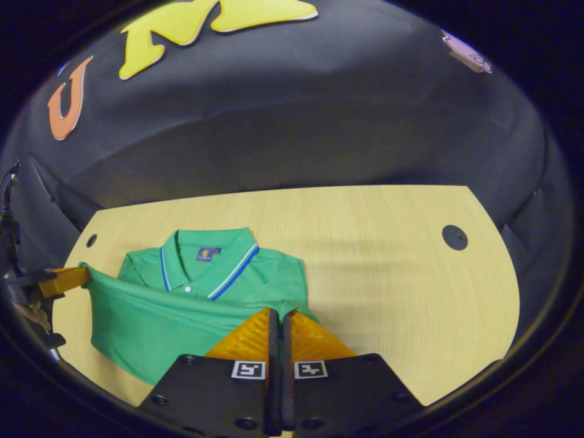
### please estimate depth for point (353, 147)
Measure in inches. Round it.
12 in.

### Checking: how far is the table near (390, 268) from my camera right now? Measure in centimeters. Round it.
24 cm.

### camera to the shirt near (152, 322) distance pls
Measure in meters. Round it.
0.19 m.

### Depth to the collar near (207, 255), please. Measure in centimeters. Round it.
28 cm.

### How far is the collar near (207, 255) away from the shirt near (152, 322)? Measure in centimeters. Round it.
15 cm.

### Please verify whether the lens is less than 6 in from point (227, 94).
No.

